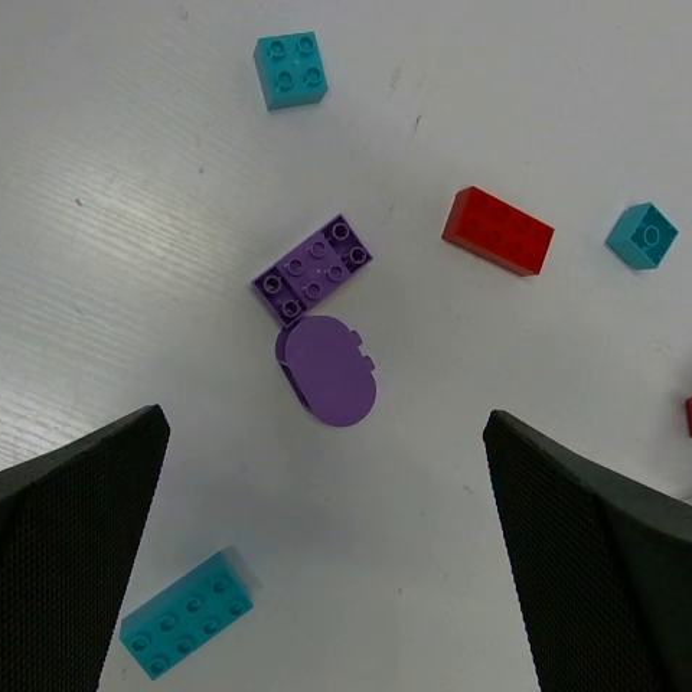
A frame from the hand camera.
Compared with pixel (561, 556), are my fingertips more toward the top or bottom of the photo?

top

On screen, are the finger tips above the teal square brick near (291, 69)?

no

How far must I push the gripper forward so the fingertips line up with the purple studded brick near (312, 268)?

5.8 inches

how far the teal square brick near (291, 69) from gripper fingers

8.7 inches

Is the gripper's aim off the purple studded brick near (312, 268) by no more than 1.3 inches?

no

